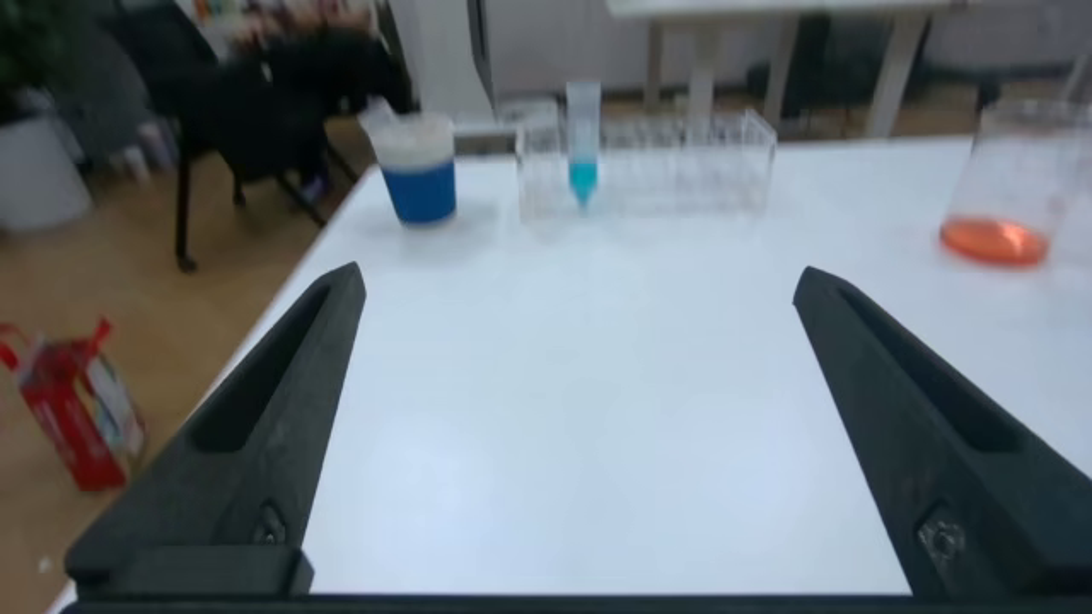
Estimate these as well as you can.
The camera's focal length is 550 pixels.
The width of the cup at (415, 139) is 65 millimetres.
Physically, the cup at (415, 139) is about 108 millimetres in length.
